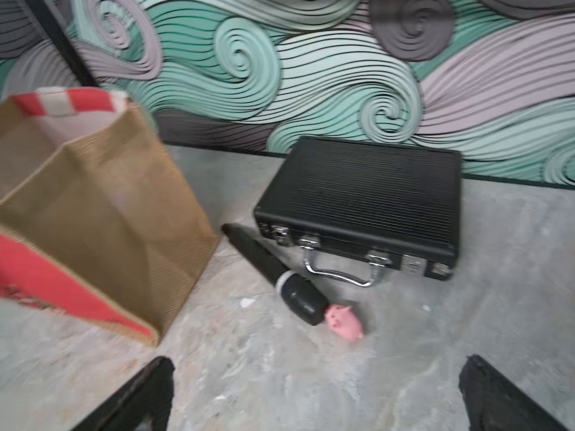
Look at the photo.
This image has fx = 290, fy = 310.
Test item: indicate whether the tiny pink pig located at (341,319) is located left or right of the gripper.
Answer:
right
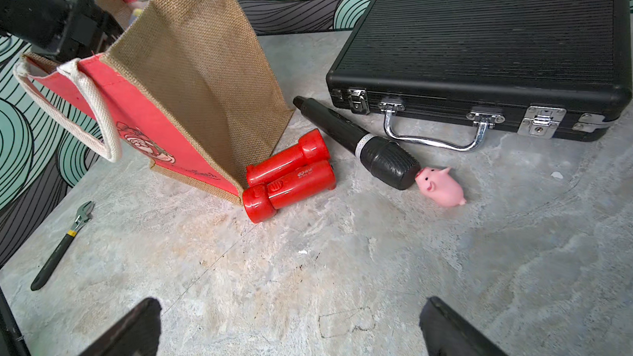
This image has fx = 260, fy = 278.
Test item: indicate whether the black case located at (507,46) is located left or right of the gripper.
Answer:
right
